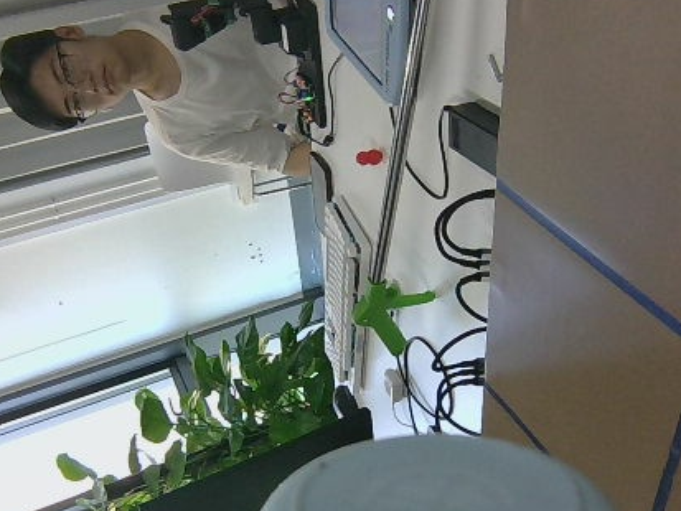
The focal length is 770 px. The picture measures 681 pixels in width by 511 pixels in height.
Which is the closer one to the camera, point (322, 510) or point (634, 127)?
point (322, 510)

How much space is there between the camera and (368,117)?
1.068 m

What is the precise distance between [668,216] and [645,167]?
3.4cm

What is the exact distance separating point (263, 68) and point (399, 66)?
758 mm

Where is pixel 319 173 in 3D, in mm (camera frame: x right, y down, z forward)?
(-38, -143, 1352)

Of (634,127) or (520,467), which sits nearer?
(520,467)

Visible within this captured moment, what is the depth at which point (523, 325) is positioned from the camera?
687 millimetres

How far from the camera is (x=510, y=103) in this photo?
60.4cm

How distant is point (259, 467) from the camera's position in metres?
0.963

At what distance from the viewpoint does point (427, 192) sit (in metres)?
0.954

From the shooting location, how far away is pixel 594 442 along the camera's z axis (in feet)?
2.082

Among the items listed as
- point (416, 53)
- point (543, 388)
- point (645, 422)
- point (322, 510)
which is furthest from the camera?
point (416, 53)

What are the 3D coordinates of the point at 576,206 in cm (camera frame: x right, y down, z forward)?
(17.3, -3.5, 56.4)

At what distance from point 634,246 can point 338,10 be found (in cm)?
60.4

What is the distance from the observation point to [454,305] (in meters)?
0.988

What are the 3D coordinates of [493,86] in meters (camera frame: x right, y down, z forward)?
(0.150, -0.165, 0.757)

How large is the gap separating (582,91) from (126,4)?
0.297 m

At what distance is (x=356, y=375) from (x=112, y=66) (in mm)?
752

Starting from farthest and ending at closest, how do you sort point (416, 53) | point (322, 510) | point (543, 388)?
point (416, 53) → point (543, 388) → point (322, 510)

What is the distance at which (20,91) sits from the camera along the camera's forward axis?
1.408 m

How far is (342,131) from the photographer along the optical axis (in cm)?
118.8

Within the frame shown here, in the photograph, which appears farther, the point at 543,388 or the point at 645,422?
the point at 543,388

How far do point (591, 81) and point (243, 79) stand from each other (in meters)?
1.141
